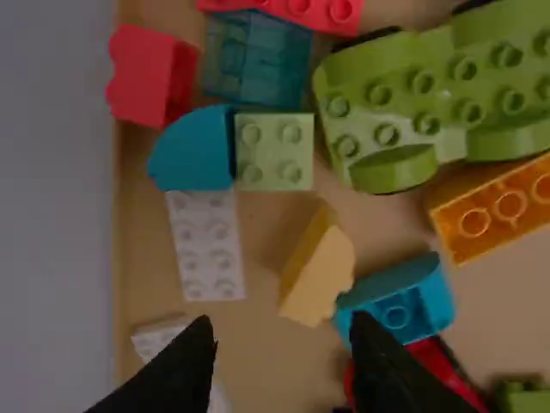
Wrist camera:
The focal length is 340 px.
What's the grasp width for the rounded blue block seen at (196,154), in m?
around 0.031 m
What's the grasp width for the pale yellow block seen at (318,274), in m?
around 0.031 m
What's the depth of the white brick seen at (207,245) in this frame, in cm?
around 16.8 cm
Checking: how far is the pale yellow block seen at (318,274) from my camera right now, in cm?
around 14.4 cm
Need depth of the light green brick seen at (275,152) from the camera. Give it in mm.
around 140 mm
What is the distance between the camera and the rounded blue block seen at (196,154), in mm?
around 130 mm
